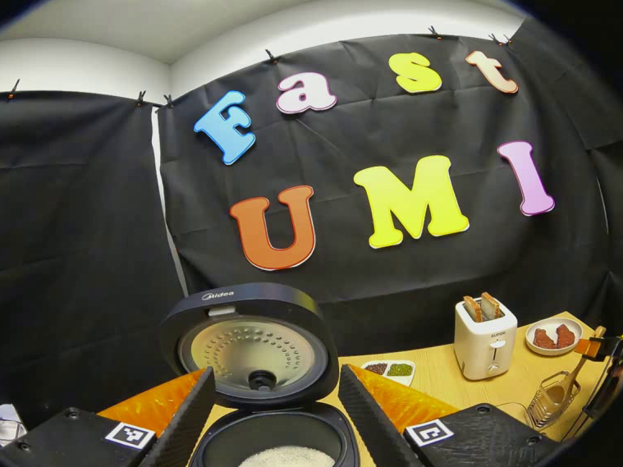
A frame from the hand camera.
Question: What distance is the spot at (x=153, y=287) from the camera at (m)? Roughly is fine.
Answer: 0.82 m

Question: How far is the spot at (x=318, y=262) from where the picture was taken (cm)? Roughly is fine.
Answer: 84 cm

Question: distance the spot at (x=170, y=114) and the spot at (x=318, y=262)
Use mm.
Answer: 1027 mm

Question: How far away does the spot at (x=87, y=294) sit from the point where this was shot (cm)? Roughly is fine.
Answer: 58 cm

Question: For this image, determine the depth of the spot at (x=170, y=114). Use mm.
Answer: 992 mm

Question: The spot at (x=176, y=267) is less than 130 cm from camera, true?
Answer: yes

